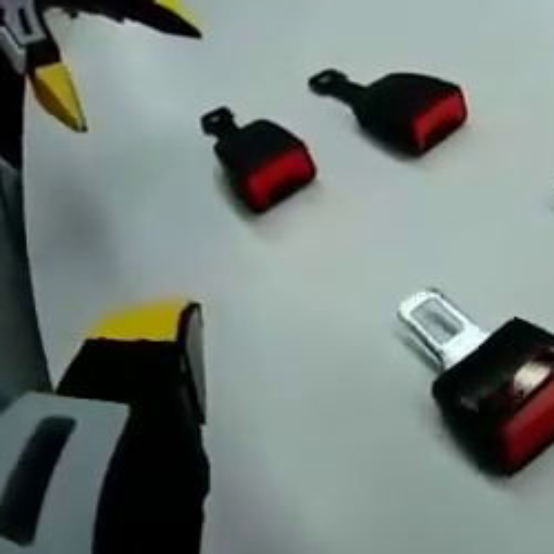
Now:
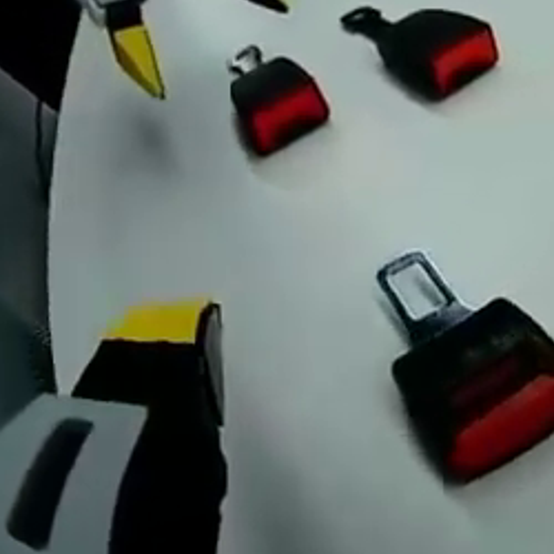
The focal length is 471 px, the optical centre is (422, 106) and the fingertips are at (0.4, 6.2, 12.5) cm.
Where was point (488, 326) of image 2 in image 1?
[509, 342]
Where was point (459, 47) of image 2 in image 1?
[435, 108]
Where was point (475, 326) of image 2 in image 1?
[497, 343]
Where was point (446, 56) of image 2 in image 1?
[424, 116]
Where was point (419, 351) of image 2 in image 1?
[453, 370]
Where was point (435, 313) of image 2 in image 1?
[456, 339]
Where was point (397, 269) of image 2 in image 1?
[415, 305]
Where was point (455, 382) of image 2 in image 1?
[489, 391]
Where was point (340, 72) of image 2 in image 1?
[319, 133]
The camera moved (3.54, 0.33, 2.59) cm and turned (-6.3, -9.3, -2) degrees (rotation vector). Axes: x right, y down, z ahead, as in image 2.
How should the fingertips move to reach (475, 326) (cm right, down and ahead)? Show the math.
Same point in image 1: (497, 343)
Lens distortion: large, but it mostly cancels out here
Corrected for the turn = (497, 343) rotated by (6.3, 9.3, 2) degrees = (565, 292)
Disparity in x = 565 - 475 = 90 px
Pixels from centre = 565 - 422 = 143 px
Depth = (focal length * move right - pixels from centre * move ahead) / disparity = (471 * 3.54 - 143 * 2.59) / 90 = (1667.34 - 370.37) / 90 = 1296.97 / 90 = 14.4 cm
Right of the camera ~ 1.7 cm
Down from the camera ~ 7.4 cm
From the fingertips = (right, down, depth) - fingertips = (1.7, 7.4, 14.4) - (0.4, 6.2, 12.5) = (1.3, 1.2, 1.9) cm
Between the fingers? no
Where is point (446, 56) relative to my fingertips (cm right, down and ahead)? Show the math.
Same point in image 1: (424, 116)
Lens distortion: small
Corrected for the turn = (424, 116) rotated by (6.3, 9.3, 2) degrees = (502, 65)
Disparity in x = 502 - 446 = 56 px
Pixels from centre = 502 - 422 = 80 px
Depth = (focal length * move right - pixels from centre * move ahead) / disparity = (471 * 3.54 - 80 * 2.59) / 56 = (1667.34 - 207.2) / 56 = 1460.14 / 56 = 26.1 cm
Right of the camera = (x - centre x) * depth / focal length = (446 - 422) * 26.1 / 471 = 1.3 cm
Down from the camera = (y - centre y) * depth / focal length = (56 - 106) * 26.1 / 471 = -2.8 cm
From the fingertips = (right, down, depth) - fingertips = (1.3, -2.8, 26.1) - (0.4, 6.2, 12.5) = (0.9, -9.0, 13.6) cm
Between the fingers? no
